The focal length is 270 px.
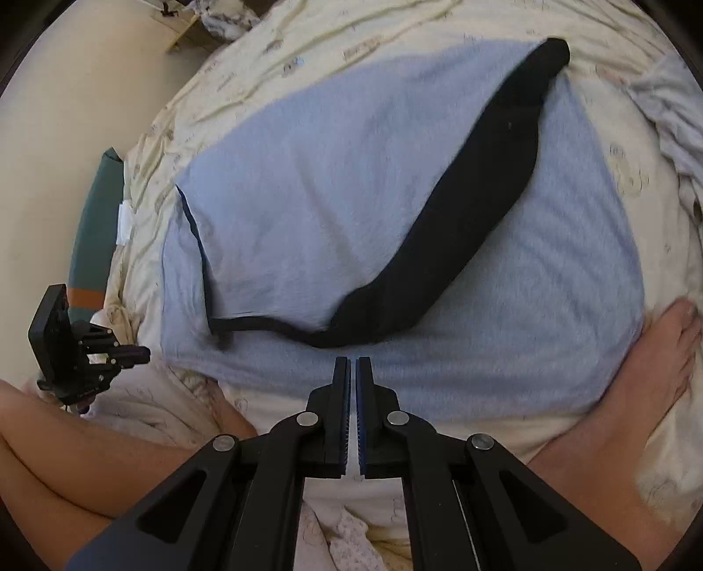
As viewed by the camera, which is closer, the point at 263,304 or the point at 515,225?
the point at 515,225

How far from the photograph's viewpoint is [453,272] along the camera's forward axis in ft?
0.615

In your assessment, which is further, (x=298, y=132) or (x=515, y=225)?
(x=298, y=132)

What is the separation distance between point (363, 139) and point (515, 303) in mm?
209

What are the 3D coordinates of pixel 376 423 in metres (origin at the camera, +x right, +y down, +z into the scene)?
(0.008, 0.043, 0.080)

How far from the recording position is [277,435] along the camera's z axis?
7.0 cm

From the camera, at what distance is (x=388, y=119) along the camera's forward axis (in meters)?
0.232

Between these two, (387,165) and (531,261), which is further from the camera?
(387,165)

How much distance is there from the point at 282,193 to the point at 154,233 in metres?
0.393

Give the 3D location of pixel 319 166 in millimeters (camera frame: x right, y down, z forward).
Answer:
(-35, -134, 267)

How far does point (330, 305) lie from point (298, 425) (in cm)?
16.1

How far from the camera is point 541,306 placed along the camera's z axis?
0.525 ft

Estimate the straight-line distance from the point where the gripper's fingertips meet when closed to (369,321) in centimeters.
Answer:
8.5

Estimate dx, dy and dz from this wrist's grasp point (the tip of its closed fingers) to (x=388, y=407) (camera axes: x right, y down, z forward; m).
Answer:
(0.012, 0.006, -0.038)

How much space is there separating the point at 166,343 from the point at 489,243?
47.5 centimetres

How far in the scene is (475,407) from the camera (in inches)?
6.87

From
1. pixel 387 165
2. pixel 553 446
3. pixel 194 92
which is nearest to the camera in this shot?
pixel 553 446

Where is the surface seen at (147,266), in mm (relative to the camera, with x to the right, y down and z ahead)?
(-436, -54, 453)

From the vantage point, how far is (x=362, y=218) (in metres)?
0.230

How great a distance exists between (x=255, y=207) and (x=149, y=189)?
0.534 m

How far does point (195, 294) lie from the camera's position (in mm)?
349

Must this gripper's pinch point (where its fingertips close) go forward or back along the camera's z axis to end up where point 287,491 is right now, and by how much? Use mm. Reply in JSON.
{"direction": "back", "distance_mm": 80}

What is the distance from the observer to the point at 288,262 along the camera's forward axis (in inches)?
10.35

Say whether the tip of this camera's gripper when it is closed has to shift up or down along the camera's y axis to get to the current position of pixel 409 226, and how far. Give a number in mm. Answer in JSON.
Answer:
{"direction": "up", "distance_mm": 88}

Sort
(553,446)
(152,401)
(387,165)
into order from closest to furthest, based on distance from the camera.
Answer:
(553,446)
(387,165)
(152,401)

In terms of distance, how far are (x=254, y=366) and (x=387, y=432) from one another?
0.235 meters

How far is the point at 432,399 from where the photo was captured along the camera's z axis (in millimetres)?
190
